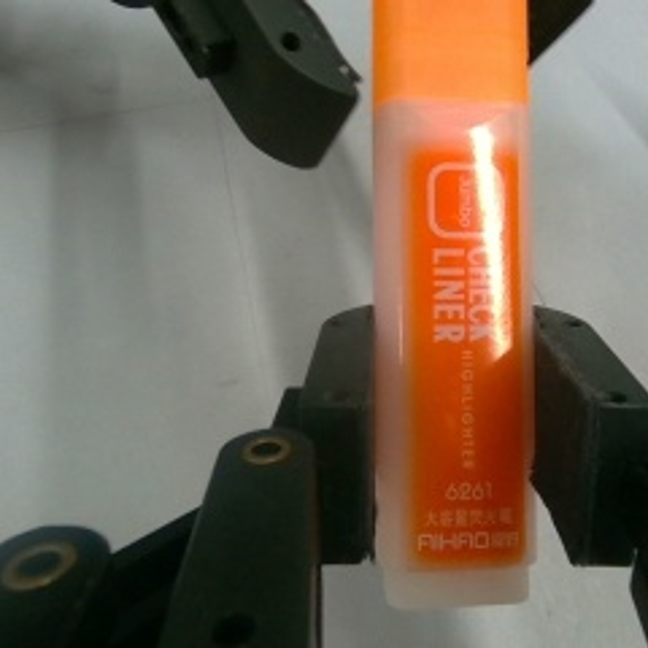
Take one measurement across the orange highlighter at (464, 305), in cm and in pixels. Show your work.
Actual span: about 2.2 cm
Opposite edges: (376, 305), (530, 305)
Span in the image = 530 - 376 = 154 px
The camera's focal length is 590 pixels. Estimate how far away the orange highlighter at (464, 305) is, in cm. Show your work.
Distance from the camera = focal length * actual span / span in the image = 590 * 2.2 / 154 = 8.4 cm
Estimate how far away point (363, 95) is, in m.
0.25
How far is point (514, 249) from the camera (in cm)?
8.3
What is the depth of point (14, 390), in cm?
17.4
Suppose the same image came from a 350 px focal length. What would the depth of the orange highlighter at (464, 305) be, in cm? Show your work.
Distance from the camera = focal length * actual span / span in the image = 350 * 2.2 / 154 = 5.0 cm
